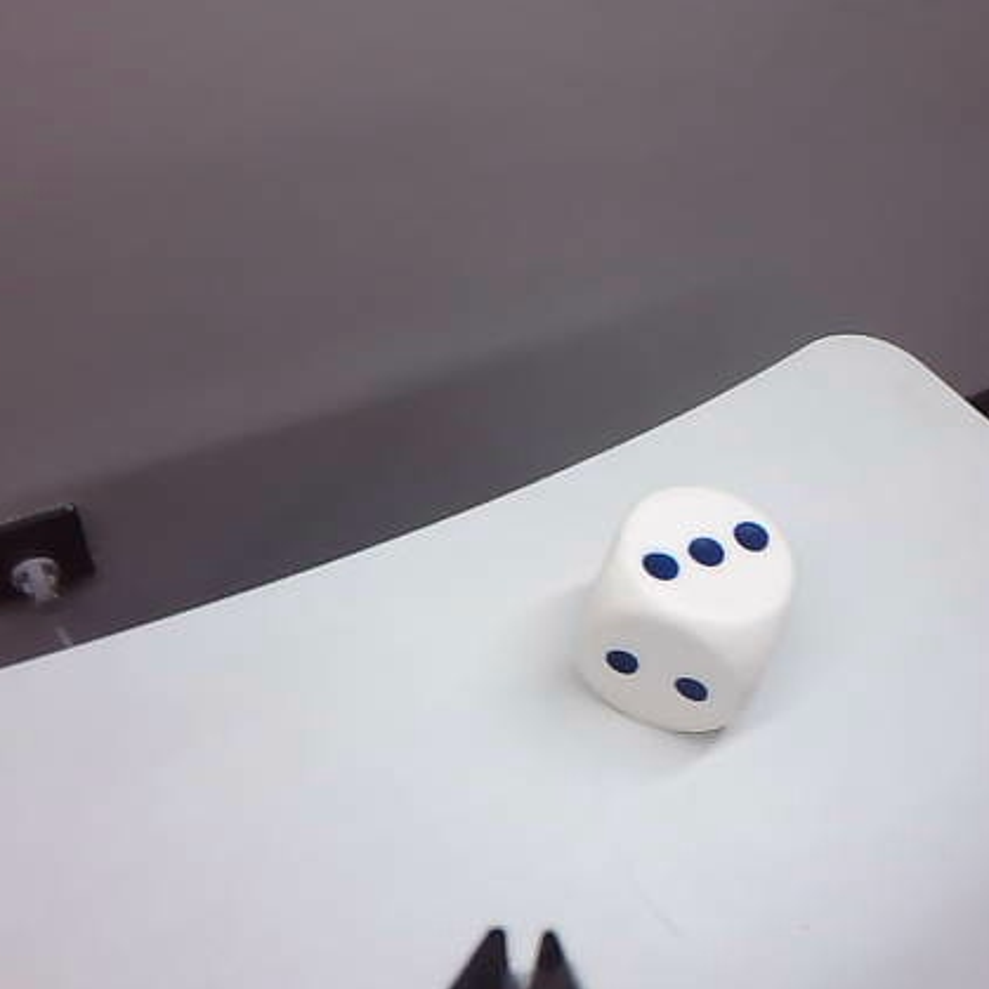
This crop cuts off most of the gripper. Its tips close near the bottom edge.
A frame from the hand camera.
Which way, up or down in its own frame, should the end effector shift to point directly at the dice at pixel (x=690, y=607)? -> Down.
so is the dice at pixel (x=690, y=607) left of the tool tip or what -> No.
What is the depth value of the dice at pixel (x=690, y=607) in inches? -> 17.3 in.
